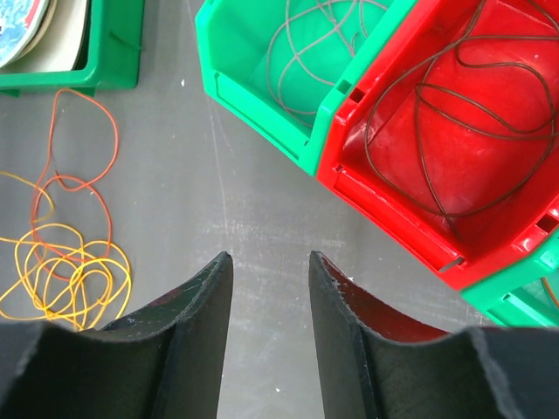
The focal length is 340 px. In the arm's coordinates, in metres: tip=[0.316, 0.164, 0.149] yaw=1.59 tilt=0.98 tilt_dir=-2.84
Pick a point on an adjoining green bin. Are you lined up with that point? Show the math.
Adjoining green bin: at (236, 30)
Spot straight below the gripper: (337, 246)
Offset right in the image ~ -0.061 m
Offset up in the image ~ 0.159 m
Image right, in the arm's axes = (cos(yaw), sin(yaw)) = (cos(1.59), sin(1.59)) = (-0.019, 1.000)
Image up, in the arm's axes = (-sin(yaw), cos(yaw)) = (-1.000, -0.019)
Move = offset right * image right + offset up * image up = -0.061 * (-0.019, 1.000) + 0.159 * (-1.000, -0.019) = (-0.158, -0.064) m
Target = tip + move = (0.316, 0.164) + (-0.158, -0.064) = (0.158, 0.100) m
Distance to move = sqrt((-0.158)**2 + (-0.064)**2) = 0.170 m
Lined up (within 0.02 m)? 0.170 >= 0.02, so no
